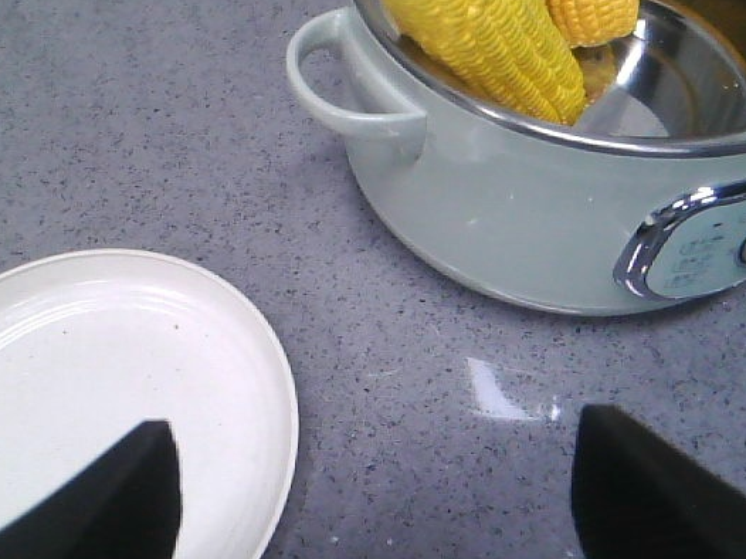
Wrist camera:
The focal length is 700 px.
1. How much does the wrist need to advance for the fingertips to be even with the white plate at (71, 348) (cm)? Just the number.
20.6
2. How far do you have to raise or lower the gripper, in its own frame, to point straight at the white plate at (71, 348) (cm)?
8.2 down
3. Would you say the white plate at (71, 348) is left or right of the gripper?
left
